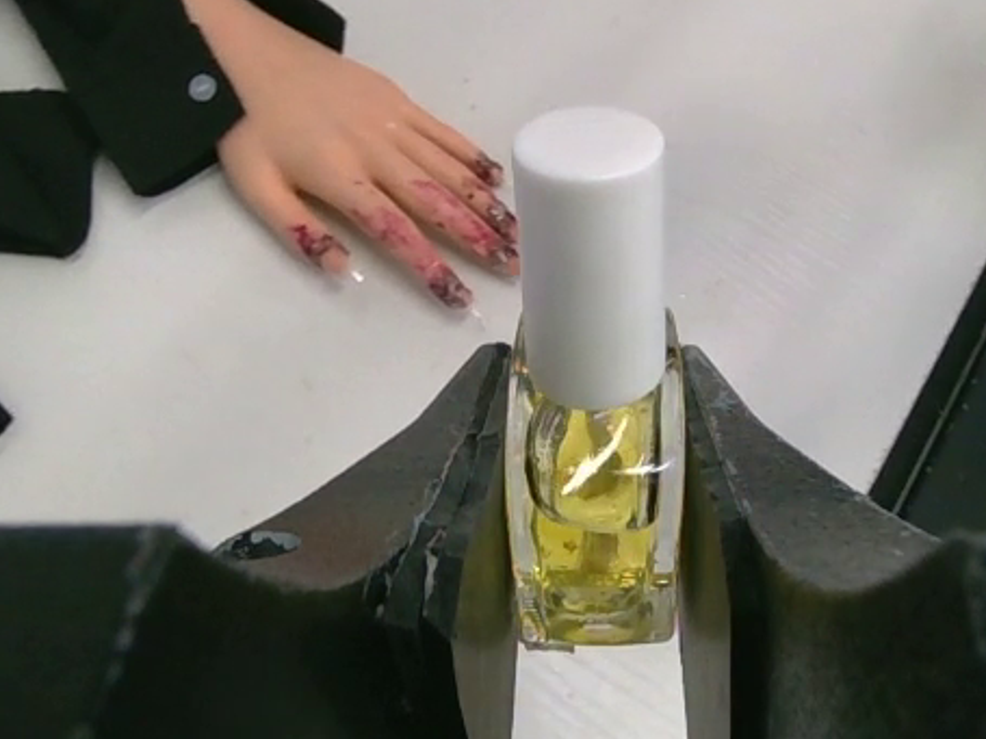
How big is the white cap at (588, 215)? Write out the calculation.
Real span ≈ 3.4 cm
Edges: (587, 109), (591, 408)
Span in pixels = sqrt((591 - 587)^2 + (408 - 109)^2) = 299 px
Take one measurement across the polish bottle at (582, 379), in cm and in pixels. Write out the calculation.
Real span ≈ 2.0 cm
Edges: (512, 379), (681, 379)
Span in pixels = 681 - 512 = 169 px
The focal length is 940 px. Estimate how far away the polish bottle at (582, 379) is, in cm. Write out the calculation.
Depth = focal length * real span / span in pixels = 940 * 2.0 / 169 = 11.1 cm
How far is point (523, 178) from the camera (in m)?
0.096
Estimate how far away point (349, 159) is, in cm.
41.9
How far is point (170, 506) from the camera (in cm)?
37.4
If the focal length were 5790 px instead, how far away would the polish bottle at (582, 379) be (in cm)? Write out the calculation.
Depth = focal length * real span / span in pixels = 5790 * 2.0 / 169 = 68.5 cm
